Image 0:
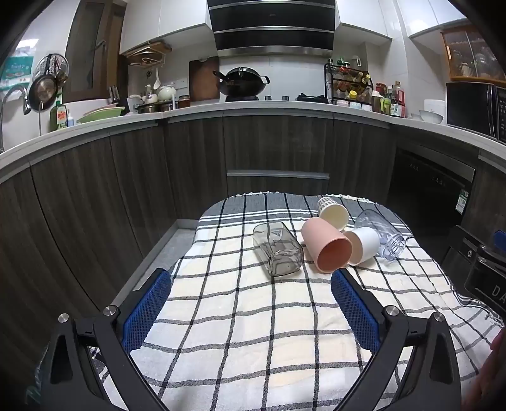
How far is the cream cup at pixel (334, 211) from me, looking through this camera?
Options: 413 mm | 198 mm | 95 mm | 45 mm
413 mm
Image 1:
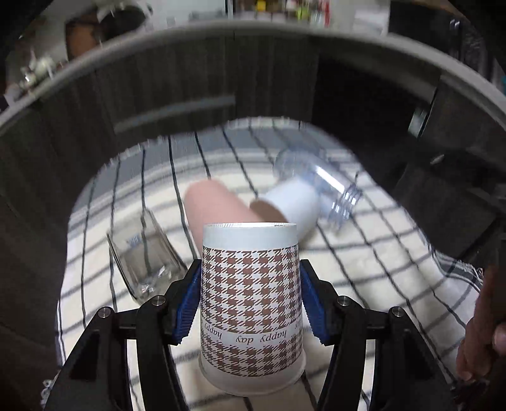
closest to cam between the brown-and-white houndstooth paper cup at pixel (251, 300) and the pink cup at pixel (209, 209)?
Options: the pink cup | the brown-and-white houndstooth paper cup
the brown-and-white houndstooth paper cup
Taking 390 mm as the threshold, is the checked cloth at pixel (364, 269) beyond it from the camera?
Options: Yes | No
No
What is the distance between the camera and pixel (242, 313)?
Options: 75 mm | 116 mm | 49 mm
75 mm
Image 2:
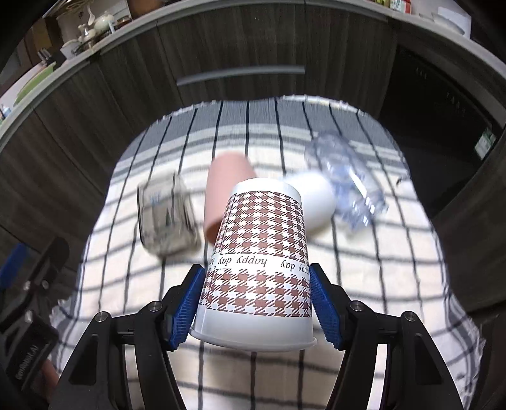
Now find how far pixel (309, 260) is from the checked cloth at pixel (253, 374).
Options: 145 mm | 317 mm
145 mm
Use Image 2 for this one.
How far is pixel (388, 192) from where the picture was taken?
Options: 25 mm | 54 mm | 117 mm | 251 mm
251 mm
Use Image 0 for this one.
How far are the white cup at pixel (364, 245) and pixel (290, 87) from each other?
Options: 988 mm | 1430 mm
1430 mm
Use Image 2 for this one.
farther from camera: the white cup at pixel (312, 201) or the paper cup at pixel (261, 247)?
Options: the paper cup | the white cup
the white cup
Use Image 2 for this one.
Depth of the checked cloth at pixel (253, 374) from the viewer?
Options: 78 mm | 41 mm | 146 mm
146 mm
